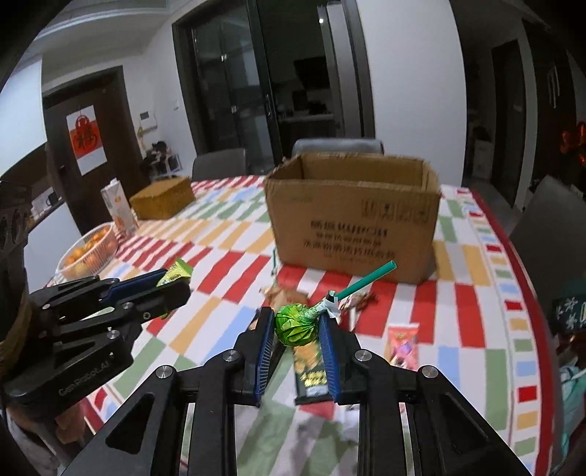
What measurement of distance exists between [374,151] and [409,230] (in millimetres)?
613

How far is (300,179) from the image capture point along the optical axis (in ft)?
1.351

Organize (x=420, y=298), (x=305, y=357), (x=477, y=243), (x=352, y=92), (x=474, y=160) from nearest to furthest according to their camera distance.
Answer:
(x=305, y=357), (x=420, y=298), (x=477, y=243), (x=352, y=92), (x=474, y=160)

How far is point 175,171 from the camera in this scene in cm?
197.8

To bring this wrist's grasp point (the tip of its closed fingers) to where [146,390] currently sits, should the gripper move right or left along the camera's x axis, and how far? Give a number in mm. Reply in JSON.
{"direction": "left", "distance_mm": 50}

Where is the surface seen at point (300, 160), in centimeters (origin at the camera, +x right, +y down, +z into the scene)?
(0.8, -17.2, 39.9)

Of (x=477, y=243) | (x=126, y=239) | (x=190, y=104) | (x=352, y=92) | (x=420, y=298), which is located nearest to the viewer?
(x=420, y=298)

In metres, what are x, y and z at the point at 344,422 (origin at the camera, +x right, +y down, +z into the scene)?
(0.048, 0.170, 0.175)

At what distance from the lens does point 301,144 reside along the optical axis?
0.843m

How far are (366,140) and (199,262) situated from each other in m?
0.715

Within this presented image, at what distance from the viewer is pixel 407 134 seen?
112.5cm

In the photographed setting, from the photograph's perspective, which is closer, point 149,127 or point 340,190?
point 340,190

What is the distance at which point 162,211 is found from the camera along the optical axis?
0.653 m

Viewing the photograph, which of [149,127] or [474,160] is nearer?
[149,127]

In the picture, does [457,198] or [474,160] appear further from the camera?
[474,160]

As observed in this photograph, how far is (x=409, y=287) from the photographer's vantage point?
0.989 ft

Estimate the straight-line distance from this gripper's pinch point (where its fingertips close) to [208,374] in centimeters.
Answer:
7.2

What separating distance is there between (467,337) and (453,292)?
3.17 inches

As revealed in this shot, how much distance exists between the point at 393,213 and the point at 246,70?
181.4 centimetres

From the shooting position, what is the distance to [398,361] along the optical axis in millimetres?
209

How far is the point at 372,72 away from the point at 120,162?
228.7cm

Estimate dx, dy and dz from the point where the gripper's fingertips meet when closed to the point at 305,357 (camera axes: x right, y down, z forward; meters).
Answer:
(0.009, 0.081, 0.105)

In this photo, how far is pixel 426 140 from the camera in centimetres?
109.1

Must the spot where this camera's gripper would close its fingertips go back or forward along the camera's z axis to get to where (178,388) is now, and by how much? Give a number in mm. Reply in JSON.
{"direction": "back", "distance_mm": 69}

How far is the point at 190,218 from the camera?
62.8 cm

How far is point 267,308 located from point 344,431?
16.8cm

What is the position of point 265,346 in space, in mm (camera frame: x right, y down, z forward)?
(-13, 38, 86)
